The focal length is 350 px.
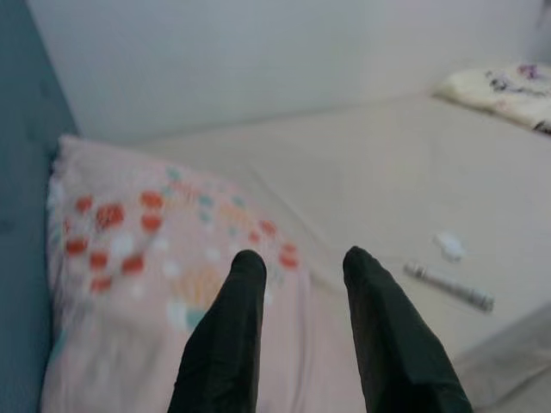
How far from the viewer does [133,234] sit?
394mm

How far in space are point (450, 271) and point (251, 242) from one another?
0.371 metres

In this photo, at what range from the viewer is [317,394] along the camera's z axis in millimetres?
334

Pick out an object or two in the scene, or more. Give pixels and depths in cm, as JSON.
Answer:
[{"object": "small white crumpled scrap", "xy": [449, 244], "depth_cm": 66.1}]

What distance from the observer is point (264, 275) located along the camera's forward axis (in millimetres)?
99

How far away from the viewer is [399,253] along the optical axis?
2.104 feet

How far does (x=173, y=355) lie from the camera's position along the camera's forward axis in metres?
0.281

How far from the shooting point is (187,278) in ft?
1.184

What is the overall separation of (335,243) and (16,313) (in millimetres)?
495

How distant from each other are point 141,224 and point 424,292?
44.7 cm

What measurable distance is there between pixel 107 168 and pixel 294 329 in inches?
13.38

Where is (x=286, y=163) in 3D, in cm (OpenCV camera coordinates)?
(2.3, -10.9, 88.1)

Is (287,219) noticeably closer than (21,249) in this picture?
No

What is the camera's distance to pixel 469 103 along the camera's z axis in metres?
1.215

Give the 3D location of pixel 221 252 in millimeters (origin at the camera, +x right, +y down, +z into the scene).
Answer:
(-66, 55, 419)

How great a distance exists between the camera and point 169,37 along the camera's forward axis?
2.854 feet

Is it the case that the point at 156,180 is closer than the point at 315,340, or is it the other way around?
the point at 315,340

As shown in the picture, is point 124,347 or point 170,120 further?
point 170,120
